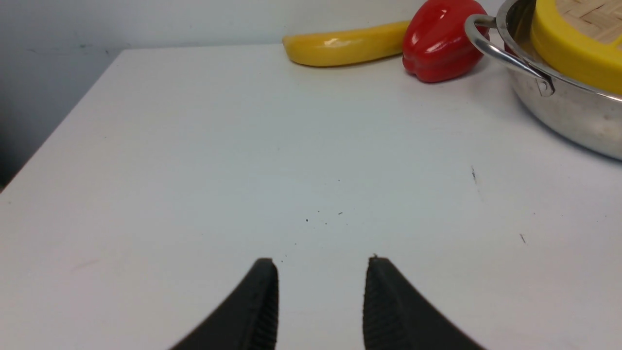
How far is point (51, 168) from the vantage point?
38.1cm

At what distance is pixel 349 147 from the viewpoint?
37.8 cm

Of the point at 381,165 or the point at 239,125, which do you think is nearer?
the point at 381,165

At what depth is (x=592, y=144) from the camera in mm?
334

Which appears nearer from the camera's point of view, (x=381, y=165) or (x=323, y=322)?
(x=323, y=322)

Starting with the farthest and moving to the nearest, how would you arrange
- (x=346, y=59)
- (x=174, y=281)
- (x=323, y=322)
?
(x=346, y=59), (x=174, y=281), (x=323, y=322)

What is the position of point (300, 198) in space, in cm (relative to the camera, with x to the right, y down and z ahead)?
(-1.0, 1.4, 33.3)

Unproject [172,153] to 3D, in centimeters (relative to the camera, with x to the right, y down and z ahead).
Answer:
(-12.3, -2.3, 38.6)

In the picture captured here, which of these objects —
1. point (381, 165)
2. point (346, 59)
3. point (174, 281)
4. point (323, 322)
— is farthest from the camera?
point (346, 59)

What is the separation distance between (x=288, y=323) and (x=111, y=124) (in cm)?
28.5

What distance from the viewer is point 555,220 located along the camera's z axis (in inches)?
11.86

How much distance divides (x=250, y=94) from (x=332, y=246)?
22.2cm

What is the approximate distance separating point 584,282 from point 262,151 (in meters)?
0.25

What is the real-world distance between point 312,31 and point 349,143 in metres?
0.22

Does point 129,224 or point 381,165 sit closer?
point 129,224

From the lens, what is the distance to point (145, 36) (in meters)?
0.55

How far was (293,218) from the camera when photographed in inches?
12.56

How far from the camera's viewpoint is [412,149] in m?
0.37

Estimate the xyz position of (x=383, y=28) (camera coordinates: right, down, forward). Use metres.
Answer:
(0.076, -0.163, 0.472)

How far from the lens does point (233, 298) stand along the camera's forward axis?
9.1 centimetres

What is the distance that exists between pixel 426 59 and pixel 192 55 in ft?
0.92

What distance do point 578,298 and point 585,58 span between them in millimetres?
175

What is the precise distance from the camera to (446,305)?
25.9cm
